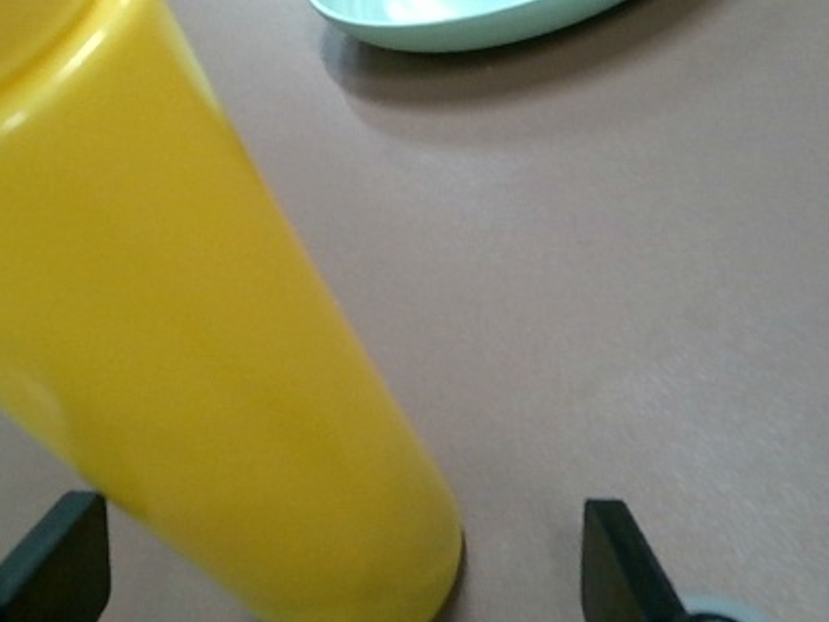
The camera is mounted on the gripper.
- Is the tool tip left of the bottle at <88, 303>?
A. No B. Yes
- A
